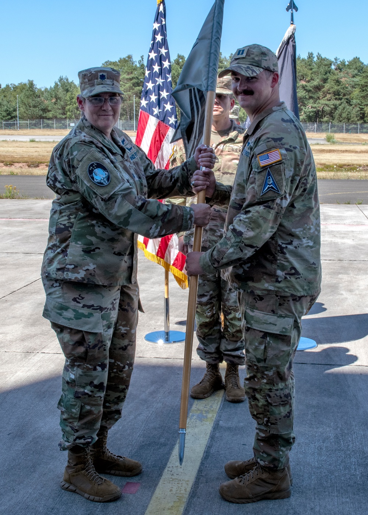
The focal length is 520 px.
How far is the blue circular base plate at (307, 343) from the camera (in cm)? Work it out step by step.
Edges: (298, 345), (317, 345)
Physical size ≈ 17.7 cm
Size in the image = 317 − 298 = 19 px
Depth = focal length × physical size ÷ size in the image = 520 × 17.7 ÷ 19 = 484.4 cm
